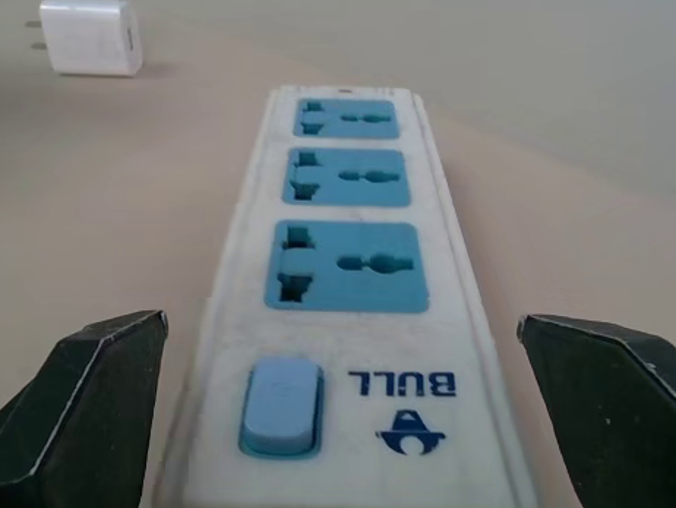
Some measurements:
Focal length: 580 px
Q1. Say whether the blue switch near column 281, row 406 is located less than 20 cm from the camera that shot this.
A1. Yes.

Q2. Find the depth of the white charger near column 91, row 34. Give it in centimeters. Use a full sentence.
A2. Relative to the camera, the white charger near column 91, row 34 sits at a depth of 29.0 cm.

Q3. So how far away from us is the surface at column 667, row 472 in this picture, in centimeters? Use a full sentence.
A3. From the viewpoint of this photo, the surface at column 667, row 472 is 6.8 cm away.

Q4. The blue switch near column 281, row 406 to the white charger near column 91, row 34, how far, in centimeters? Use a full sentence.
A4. The blue switch near column 281, row 406 and the white charger near column 91, row 34 sit about 27.4 cm from each other.

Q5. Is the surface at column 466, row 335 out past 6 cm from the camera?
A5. Yes.

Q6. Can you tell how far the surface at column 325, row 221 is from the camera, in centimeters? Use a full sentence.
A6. The surface at column 325, row 221 sits 13.7 cm from the camera.

